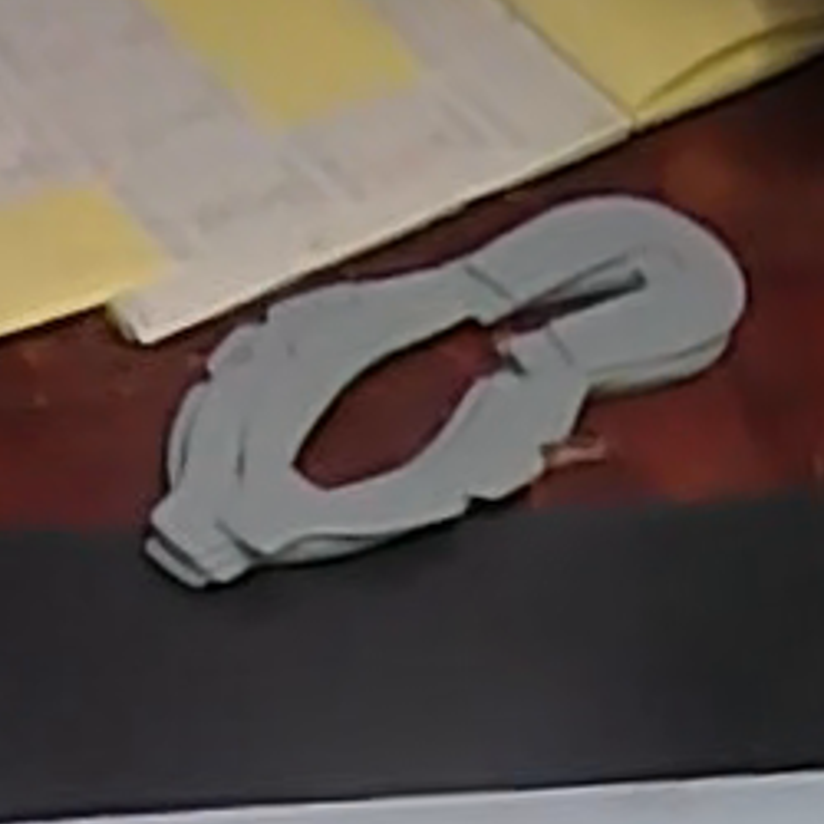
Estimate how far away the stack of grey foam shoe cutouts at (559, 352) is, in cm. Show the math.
Opposite edges: (161, 484), (747, 286)
Real size: about 19.2 cm
Apparent size = sqrt((747 - 161)^2 + (484 - 286)^2) = 619 px
Focal length: about 2290 px
Distance from the camera = focal length * real size / apparent size = 2290 * 19.2 / 619 = 71.0 cm
